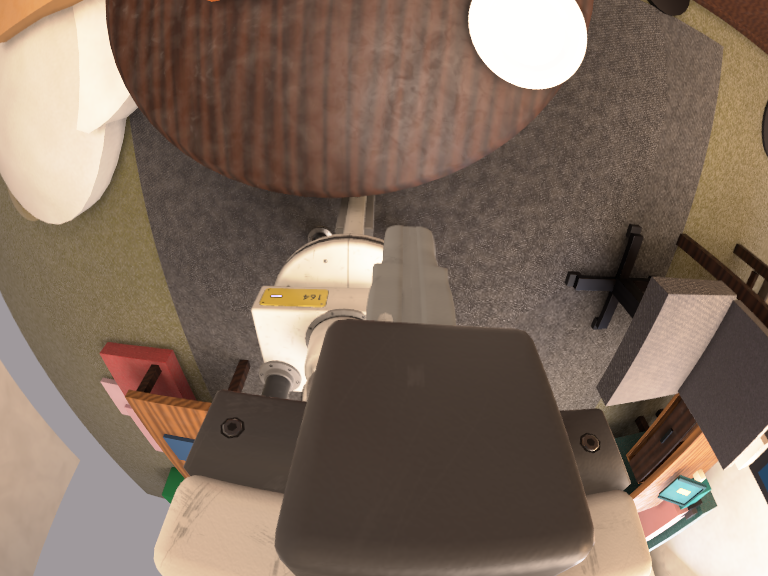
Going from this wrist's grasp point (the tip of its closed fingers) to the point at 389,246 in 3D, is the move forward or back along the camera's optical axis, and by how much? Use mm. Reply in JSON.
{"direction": "back", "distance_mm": 23}

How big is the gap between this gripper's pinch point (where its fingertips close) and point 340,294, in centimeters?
48.7

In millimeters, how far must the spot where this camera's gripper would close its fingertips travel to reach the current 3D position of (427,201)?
1102

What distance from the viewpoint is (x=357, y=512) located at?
2.7cm

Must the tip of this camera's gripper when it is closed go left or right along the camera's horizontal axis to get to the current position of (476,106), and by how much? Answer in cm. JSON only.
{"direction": "right", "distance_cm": 17.4}

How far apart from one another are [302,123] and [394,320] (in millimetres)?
669

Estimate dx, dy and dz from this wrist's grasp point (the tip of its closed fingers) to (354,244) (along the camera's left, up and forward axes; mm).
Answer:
(66, 58, 479)

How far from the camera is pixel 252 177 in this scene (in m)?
0.712

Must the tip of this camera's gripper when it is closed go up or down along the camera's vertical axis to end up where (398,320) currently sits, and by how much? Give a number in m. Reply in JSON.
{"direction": "down", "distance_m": 0.031}

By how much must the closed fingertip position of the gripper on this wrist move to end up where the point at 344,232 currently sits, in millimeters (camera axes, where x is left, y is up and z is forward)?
(98, 100, 604)

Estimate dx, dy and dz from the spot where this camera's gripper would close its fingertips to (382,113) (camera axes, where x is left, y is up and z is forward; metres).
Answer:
(0.014, 0.323, 0.478)

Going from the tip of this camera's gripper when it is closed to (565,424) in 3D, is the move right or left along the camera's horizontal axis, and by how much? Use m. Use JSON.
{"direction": "right", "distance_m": 0.024}

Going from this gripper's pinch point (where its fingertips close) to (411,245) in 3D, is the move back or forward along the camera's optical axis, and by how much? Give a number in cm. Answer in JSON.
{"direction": "back", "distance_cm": 2.2}

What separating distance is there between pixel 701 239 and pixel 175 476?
4.044 meters

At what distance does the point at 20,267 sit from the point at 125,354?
3.128ft

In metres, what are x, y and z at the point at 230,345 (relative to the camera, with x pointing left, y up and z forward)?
(0.747, -0.280, 1.603)

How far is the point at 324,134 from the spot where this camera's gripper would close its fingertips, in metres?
0.592

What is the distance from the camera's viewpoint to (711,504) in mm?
1313

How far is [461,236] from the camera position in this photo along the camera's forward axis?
1298mm

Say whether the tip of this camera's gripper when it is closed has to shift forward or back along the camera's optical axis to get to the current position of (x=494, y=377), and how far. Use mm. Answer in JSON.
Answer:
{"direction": "back", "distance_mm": 125}
